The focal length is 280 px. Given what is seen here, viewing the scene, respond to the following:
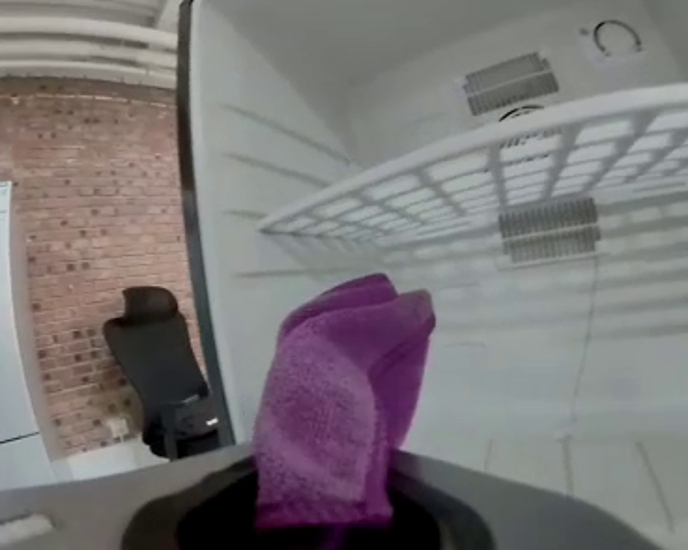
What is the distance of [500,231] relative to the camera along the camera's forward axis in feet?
0.824

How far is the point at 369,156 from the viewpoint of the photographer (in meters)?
0.315

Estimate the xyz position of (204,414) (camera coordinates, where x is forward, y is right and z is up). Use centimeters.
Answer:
(97.2, -55.8, -56.0)

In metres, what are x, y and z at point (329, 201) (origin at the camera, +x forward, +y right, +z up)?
(0.155, -0.007, 0.041)

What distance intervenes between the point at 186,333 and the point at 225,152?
1.422 m

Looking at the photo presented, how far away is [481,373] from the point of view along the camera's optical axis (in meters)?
0.261

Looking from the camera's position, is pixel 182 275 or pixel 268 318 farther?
pixel 182 275

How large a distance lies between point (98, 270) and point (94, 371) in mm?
514

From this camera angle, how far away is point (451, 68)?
25.4cm

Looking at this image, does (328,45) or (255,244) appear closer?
(255,244)

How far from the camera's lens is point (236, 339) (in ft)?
0.511

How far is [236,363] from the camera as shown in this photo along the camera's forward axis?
0.153 metres

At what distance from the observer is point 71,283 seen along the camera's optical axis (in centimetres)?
102.1

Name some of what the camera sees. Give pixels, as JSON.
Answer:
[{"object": "wire shelf", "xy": [559, 158]}]

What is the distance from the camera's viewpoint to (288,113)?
22.4cm

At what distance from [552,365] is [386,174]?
235 millimetres

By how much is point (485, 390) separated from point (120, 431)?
164.6 centimetres
